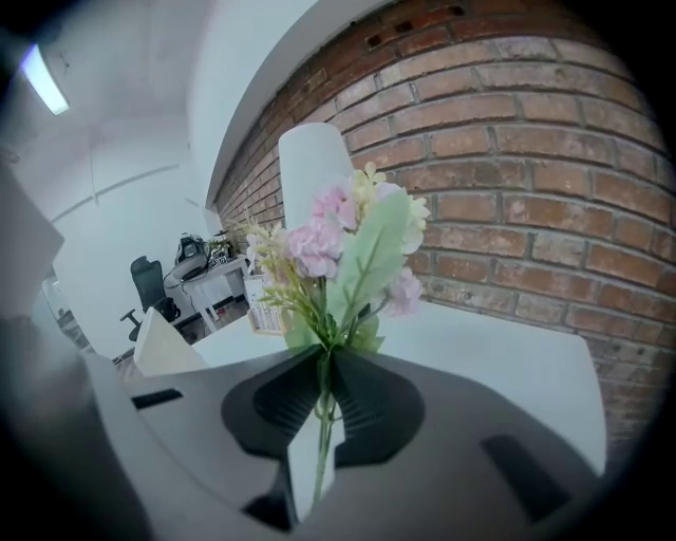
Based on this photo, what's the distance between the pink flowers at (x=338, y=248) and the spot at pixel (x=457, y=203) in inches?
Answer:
around 11 inches
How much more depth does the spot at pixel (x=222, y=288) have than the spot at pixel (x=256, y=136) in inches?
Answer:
around 58 inches
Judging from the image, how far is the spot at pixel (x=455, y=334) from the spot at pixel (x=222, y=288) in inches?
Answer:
around 101 inches
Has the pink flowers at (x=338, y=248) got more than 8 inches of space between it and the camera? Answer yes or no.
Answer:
no
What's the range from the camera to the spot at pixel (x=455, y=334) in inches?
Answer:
around 10 inches
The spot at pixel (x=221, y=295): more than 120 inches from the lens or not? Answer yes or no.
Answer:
no
